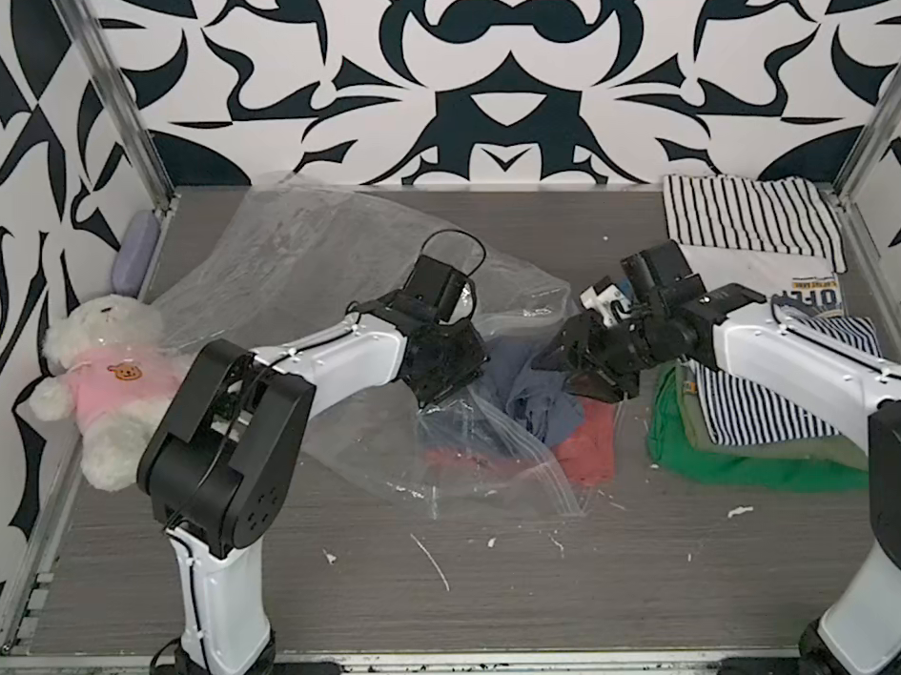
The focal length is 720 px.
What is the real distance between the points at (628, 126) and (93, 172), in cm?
82.4
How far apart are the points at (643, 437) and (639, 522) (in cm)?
11.3
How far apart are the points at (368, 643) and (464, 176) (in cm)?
73.5
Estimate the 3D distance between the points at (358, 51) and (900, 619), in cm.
93.1
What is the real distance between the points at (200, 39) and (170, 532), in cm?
74.7
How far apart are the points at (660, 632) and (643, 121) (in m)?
0.742
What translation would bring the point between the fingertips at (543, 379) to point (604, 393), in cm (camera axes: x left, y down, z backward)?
-6.3, 0.6, 5.7
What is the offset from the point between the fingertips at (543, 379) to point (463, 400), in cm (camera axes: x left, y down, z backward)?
9.7, 3.0, -2.6
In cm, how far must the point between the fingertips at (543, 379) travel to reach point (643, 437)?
17.6
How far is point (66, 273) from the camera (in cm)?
99.8
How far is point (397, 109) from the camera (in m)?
1.152
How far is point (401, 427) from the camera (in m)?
0.926
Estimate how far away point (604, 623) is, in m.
0.803
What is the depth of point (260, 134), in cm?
117.6
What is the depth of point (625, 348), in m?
0.779
